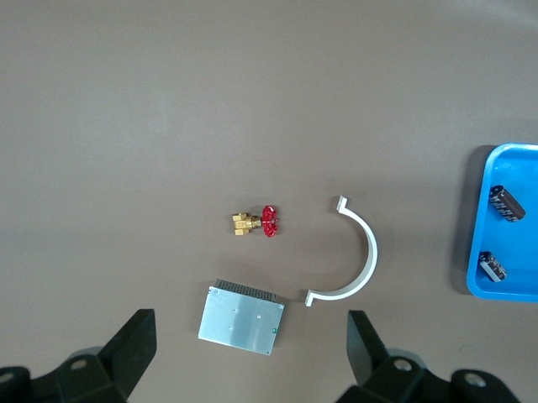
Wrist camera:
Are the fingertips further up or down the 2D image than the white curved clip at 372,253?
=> down
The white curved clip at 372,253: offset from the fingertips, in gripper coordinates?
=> 0.180 metres right, then 0.054 metres down, then 0.382 metres forward
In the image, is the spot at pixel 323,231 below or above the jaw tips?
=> above
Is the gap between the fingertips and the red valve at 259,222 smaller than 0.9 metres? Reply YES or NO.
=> YES
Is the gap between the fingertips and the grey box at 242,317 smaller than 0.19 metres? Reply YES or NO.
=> NO
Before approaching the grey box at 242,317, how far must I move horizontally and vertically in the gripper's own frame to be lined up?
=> 0.040 metres left, then 0.163 metres down
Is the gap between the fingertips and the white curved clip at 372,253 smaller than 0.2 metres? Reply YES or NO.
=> NO
